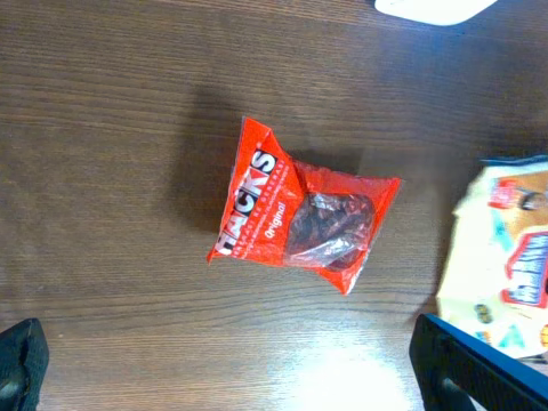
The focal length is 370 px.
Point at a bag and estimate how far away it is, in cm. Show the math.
Location: (305, 211)
Endpoints: (228, 190), (378, 229)
Apparent size = √((378 − 228)² + (229 − 190)²) = 155 px
True size ≈ 13.4 cm
Distance from the camera = focal length × true size / apparent size = 370 × 13.4 / 155 = 32.0 cm
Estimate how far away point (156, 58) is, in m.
0.303
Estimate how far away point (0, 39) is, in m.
0.281
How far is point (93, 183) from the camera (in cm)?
30.6
